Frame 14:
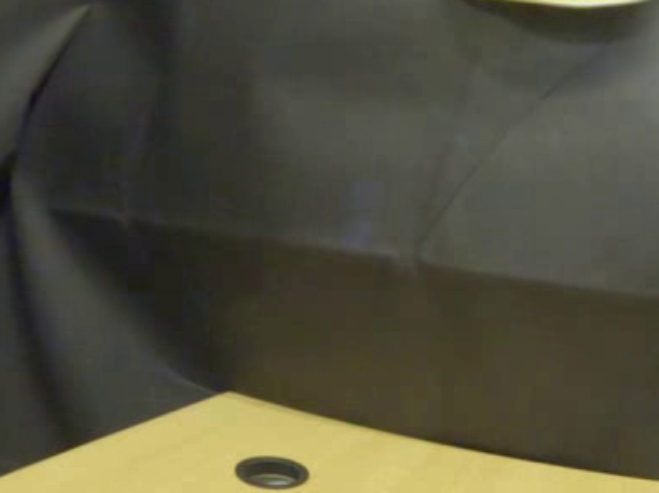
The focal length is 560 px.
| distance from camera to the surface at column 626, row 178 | 43.8 cm |
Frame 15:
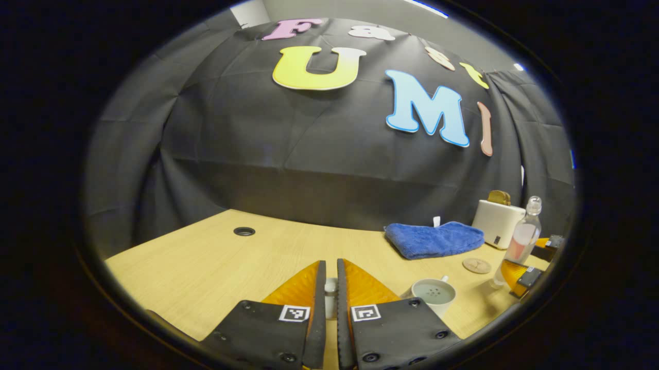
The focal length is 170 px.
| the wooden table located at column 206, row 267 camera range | 17.9 cm |
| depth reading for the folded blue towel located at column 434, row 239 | 38.2 cm |
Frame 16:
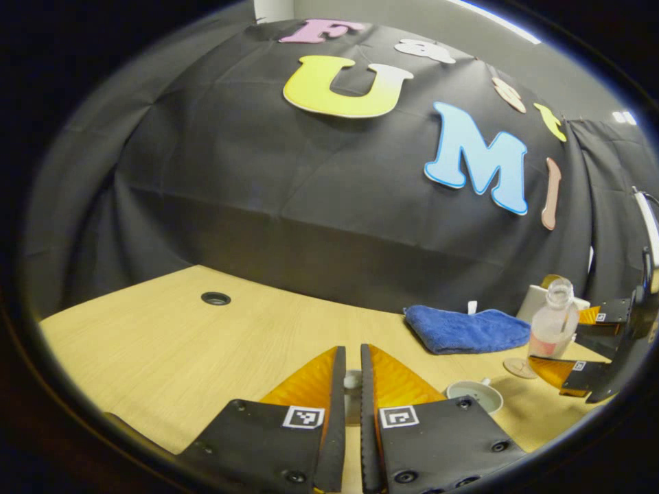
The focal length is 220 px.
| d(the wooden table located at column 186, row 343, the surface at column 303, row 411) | 22.7 cm |
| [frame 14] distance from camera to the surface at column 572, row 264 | 44.6 cm |
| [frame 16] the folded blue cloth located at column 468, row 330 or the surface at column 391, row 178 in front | the folded blue cloth located at column 468, row 330 |
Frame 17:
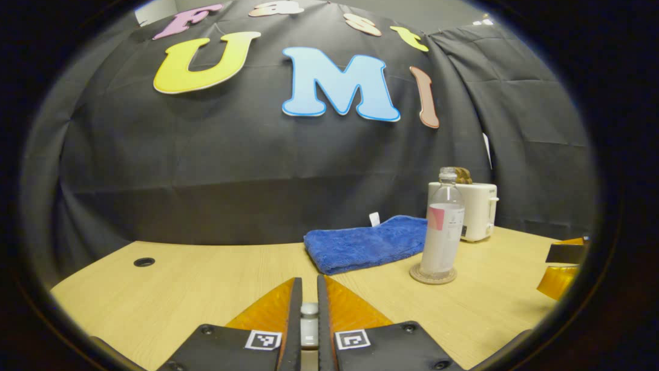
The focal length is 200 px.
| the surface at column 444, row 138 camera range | 68.8 cm |
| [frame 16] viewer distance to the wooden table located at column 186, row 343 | 20.2 cm |
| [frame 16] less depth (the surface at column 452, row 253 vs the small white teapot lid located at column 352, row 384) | the small white teapot lid located at column 352, row 384 |
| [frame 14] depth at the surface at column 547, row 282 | 45.3 cm |
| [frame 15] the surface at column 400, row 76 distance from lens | 46.6 cm |
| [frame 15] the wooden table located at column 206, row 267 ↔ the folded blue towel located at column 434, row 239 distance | 54.0 cm |
